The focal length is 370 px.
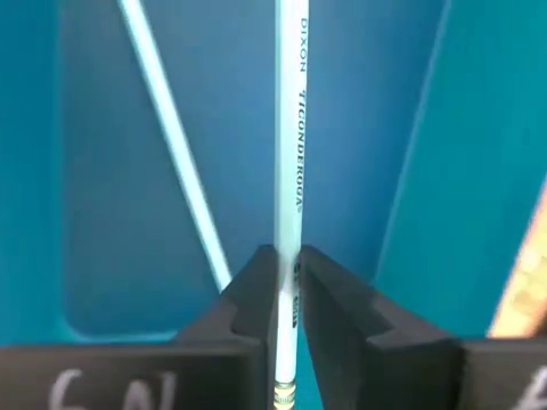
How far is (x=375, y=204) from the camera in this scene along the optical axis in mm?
205

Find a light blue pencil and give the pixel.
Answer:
[292,171]

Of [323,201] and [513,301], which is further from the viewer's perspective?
[513,301]

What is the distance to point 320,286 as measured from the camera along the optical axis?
80 mm

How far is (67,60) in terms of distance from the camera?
0.428 ft

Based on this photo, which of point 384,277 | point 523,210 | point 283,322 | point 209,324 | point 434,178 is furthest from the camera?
point 384,277

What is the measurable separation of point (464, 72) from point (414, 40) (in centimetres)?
2.8

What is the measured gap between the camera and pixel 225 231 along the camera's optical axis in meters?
0.18

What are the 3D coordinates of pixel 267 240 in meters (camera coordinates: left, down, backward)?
(0.003, 0.018, -0.189)

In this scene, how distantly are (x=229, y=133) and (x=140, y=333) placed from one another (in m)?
0.11

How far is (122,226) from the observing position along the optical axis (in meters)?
0.16

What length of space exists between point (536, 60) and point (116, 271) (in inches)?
7.65

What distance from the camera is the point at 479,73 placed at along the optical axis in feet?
0.55

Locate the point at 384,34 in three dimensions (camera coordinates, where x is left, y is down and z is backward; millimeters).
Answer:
(-51, -79, -173)

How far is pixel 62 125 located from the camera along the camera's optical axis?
137mm

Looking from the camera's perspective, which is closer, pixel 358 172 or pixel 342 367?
pixel 342 367

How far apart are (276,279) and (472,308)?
0.12 meters

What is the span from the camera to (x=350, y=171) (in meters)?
0.19
